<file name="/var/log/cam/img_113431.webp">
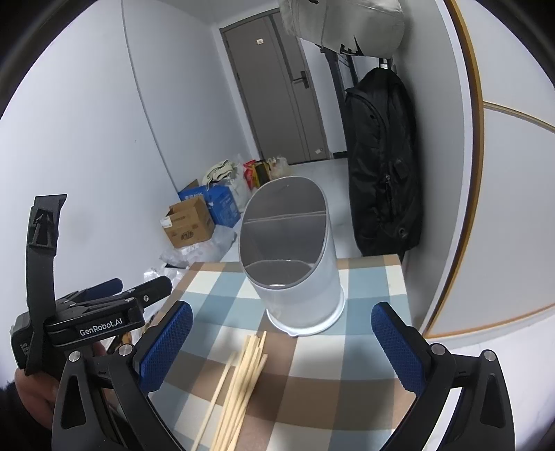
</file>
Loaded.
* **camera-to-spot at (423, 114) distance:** 277 mm
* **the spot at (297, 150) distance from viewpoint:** 2266 mm
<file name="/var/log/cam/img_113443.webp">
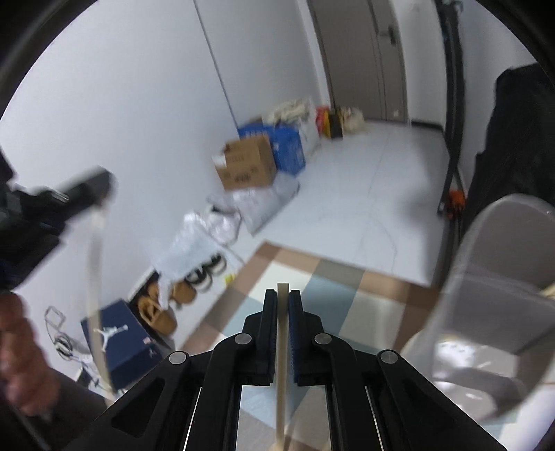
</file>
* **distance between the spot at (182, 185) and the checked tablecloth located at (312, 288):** 845 mm
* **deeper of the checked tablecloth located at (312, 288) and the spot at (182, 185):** the spot at (182, 185)
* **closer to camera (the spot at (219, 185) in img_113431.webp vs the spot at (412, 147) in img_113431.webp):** the spot at (412, 147) in img_113431.webp
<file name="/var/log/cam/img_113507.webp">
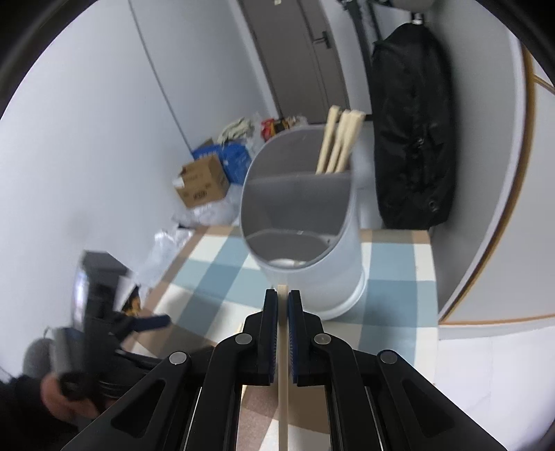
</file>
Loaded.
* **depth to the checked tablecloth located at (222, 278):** 315 mm
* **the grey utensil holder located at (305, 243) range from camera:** 174 mm
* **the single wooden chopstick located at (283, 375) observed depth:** 109 mm
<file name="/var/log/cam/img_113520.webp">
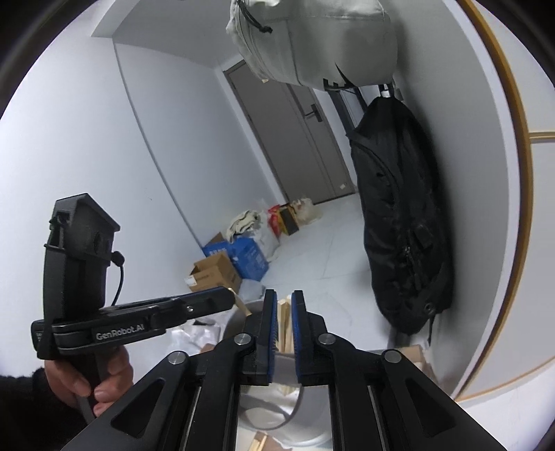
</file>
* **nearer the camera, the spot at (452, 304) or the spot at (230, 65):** the spot at (452, 304)
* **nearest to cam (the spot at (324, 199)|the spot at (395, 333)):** the spot at (395, 333)
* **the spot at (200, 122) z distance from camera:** 1549 mm
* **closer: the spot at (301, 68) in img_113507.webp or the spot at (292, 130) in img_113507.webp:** the spot at (292, 130) in img_113507.webp
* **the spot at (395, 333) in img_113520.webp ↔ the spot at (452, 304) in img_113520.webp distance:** 411 mm
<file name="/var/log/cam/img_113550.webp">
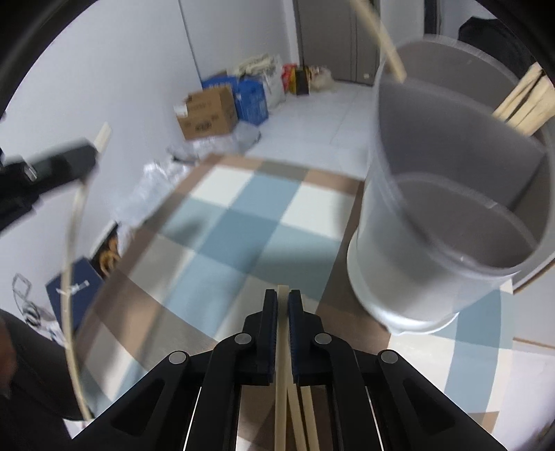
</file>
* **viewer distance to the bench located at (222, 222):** 207 mm
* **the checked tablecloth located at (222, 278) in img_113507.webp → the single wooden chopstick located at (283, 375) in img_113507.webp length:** 227 mm
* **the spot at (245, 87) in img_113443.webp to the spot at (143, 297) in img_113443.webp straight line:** 1235 mm
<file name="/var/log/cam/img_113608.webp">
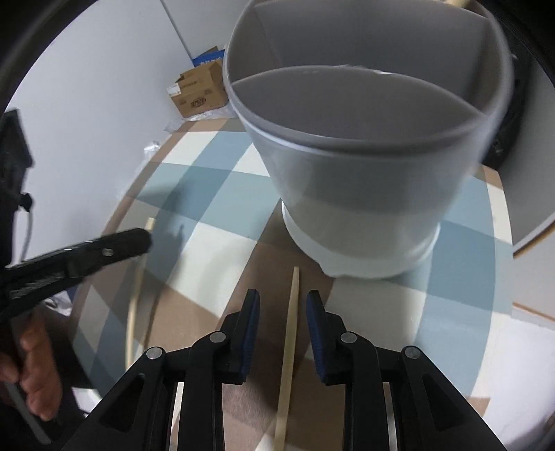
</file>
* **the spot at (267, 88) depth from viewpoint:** 56 mm
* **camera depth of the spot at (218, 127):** 236 mm
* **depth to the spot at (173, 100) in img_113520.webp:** 1294 mm
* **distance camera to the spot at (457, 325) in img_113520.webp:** 274 mm
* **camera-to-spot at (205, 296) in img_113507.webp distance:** 298 mm
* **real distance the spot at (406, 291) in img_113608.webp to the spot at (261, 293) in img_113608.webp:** 94 mm
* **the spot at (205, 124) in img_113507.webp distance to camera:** 1260 mm
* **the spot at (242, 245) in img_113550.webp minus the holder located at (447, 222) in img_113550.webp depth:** 126 mm
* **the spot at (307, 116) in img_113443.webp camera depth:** 1159 mm
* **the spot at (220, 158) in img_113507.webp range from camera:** 1152 mm
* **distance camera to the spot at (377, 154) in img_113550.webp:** 74 mm
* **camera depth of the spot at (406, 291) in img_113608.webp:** 116 mm
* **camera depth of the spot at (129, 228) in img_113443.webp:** 693 mm
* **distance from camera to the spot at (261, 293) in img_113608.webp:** 136 mm
